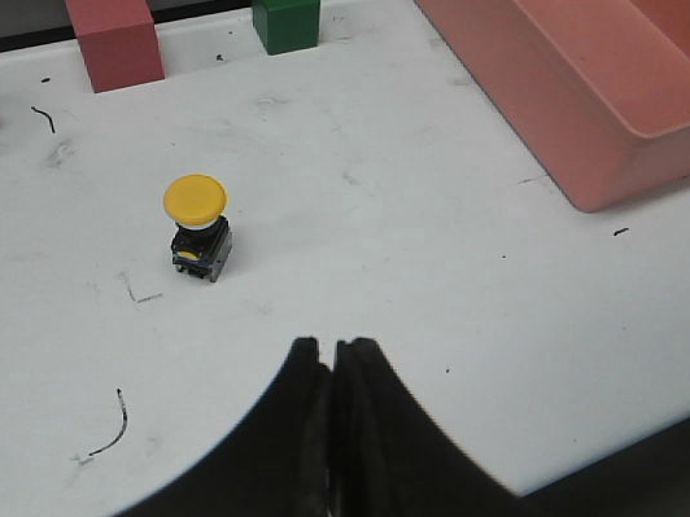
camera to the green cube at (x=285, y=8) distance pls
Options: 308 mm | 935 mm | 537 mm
537 mm
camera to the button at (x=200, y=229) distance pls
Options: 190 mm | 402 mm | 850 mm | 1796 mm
402 mm
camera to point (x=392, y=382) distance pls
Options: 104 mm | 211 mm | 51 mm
104 mm
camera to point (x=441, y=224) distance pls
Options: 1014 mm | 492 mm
492 mm
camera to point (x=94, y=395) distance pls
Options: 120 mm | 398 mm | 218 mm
398 mm
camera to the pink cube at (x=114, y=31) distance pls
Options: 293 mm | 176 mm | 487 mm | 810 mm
487 mm
